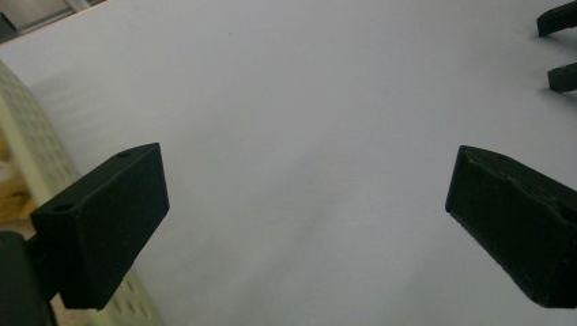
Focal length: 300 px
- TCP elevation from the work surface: 3.8 inches
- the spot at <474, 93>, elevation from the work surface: 0.0 inches
